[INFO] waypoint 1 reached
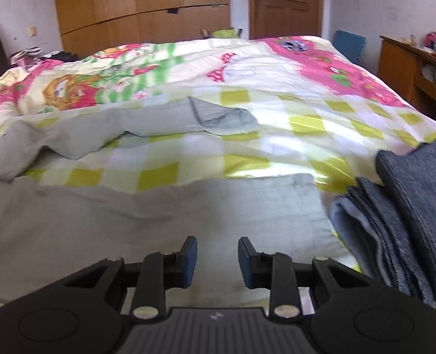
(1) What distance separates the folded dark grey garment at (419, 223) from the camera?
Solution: 0.137 metres
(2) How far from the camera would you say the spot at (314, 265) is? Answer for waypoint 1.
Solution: 0.081 metres
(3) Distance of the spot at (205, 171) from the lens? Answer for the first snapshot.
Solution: 0.245 metres
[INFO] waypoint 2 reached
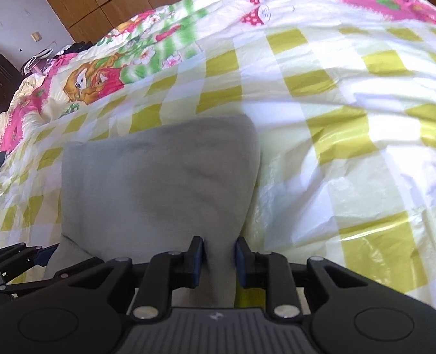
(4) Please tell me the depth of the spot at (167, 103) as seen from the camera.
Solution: 0.322 metres
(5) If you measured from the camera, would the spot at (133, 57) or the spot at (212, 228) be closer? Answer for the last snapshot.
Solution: the spot at (212, 228)
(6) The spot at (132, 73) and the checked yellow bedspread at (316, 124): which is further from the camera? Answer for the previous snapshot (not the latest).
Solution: the spot at (132, 73)
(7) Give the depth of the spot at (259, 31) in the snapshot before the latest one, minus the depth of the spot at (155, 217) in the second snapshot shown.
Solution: 2.180 metres
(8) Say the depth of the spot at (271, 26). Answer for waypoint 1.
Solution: 2.294 metres
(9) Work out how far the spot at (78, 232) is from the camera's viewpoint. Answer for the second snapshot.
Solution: 0.177 metres
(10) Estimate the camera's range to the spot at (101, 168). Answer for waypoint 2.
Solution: 0.193 metres
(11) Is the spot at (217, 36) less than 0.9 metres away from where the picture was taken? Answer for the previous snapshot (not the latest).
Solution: no
